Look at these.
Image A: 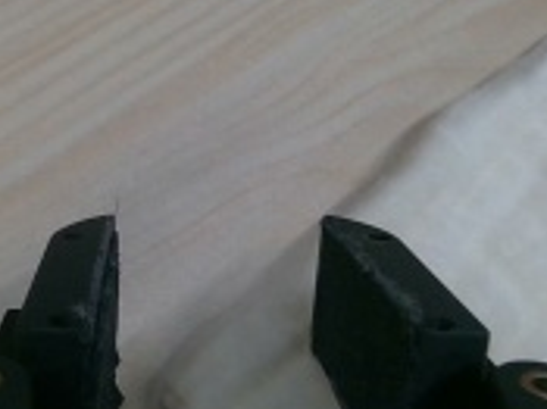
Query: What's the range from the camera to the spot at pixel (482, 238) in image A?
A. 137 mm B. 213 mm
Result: A. 137 mm
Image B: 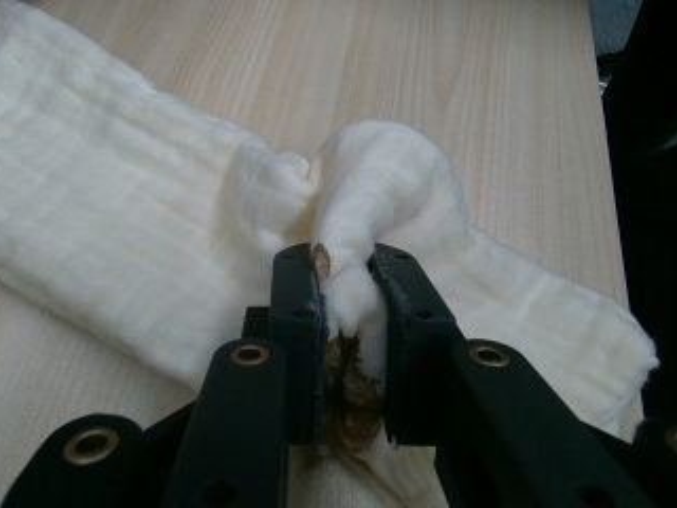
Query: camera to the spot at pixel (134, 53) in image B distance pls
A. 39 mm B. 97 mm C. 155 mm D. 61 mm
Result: C. 155 mm
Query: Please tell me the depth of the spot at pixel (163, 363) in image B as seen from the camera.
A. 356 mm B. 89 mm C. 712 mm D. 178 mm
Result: B. 89 mm
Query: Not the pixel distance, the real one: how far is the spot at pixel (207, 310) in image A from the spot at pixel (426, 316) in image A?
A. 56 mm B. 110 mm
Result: A. 56 mm
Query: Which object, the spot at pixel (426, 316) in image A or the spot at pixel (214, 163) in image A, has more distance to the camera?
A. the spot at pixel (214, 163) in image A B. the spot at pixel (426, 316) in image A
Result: A. the spot at pixel (214, 163) in image A
